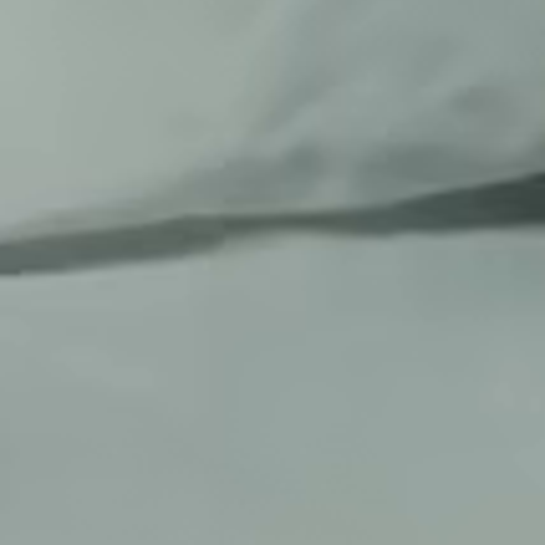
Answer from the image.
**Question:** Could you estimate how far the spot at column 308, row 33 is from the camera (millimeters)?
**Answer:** From the lens, the spot at column 308, row 33 is about 261 millimeters away.

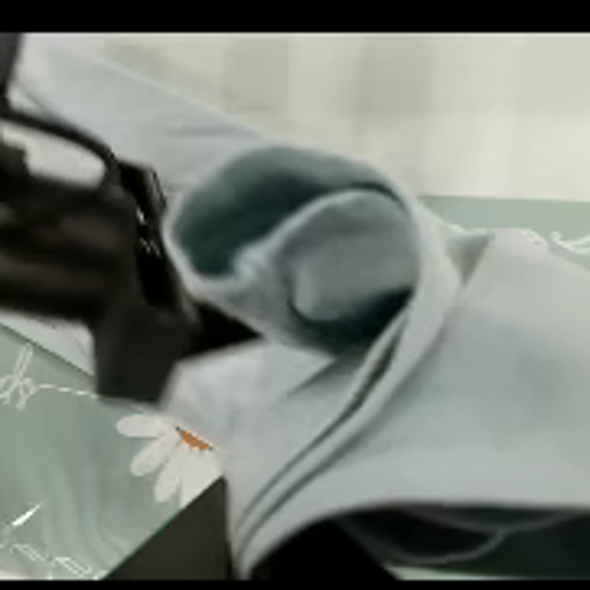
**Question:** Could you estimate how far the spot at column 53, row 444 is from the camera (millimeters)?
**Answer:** From the lens, the spot at column 53, row 444 is about 491 millimeters away.

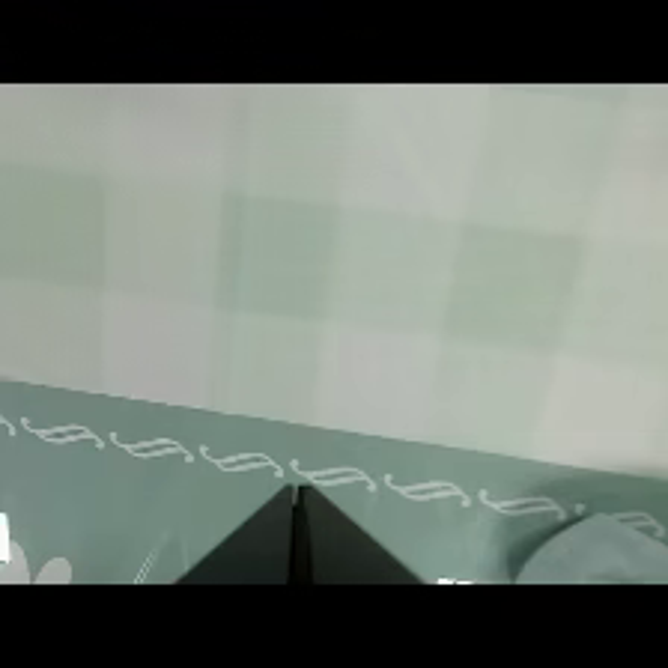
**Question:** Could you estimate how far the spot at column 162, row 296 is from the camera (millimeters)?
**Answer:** From the lens, the spot at column 162, row 296 is about 265 millimeters away.

